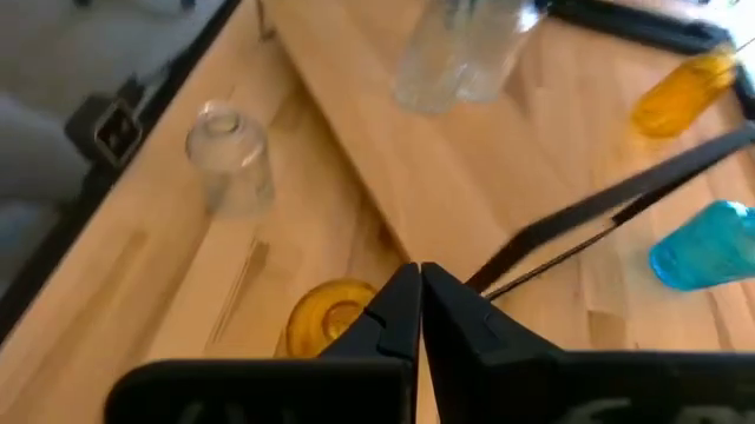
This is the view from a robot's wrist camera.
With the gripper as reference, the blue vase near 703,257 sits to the right.
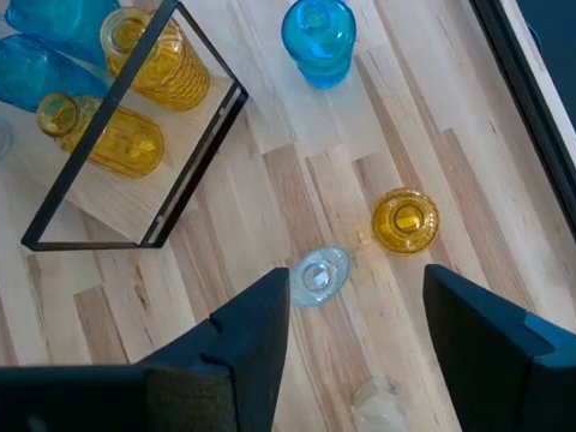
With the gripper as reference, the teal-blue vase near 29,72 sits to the left.
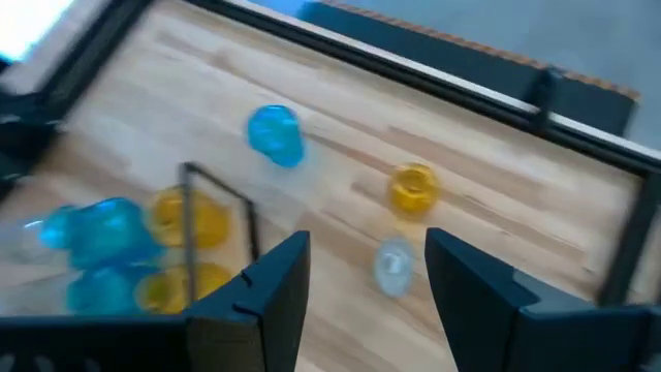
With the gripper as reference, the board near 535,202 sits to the right.
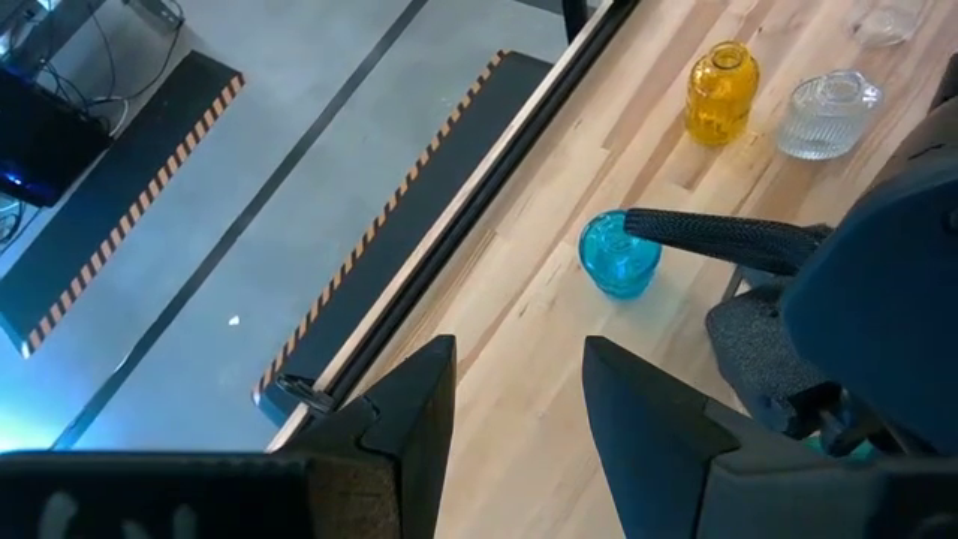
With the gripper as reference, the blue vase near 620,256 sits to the right.
